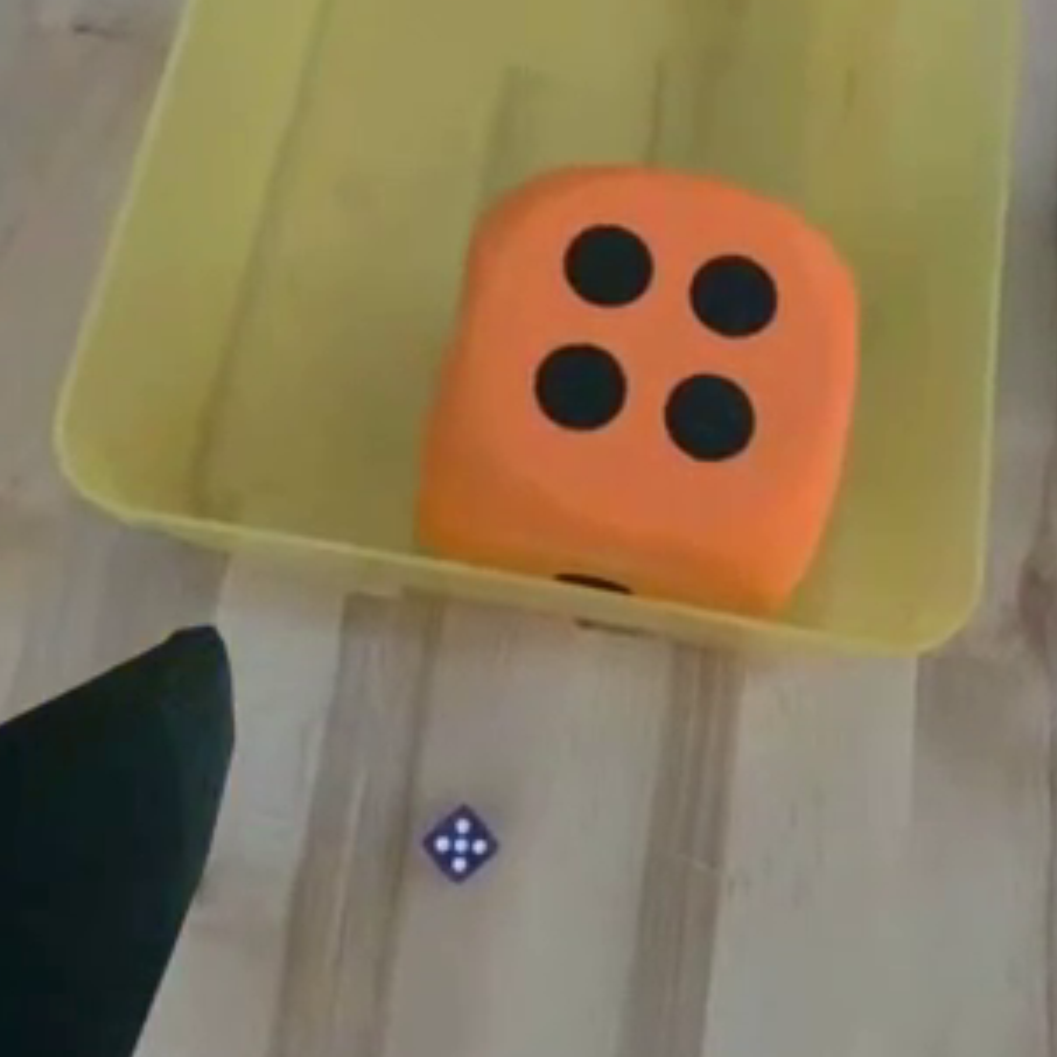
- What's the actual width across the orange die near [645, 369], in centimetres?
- 7.7 centimetres
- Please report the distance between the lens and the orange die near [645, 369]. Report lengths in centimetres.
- 21.8 centimetres
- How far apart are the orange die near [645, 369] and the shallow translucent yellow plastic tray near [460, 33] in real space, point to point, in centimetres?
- 16.1 centimetres
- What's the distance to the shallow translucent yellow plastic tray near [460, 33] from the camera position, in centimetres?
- 32.8 centimetres
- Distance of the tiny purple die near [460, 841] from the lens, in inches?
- 10.6 inches
